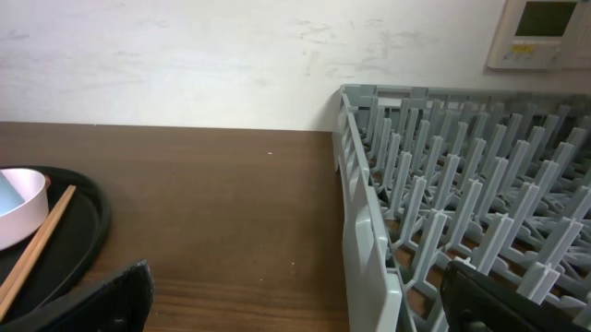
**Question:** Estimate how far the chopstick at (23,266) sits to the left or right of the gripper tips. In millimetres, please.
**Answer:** 259 millimetres left

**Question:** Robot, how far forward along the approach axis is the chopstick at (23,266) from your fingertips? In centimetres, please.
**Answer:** 14.5 centimetres

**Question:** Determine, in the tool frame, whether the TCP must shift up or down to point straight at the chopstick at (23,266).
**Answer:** down

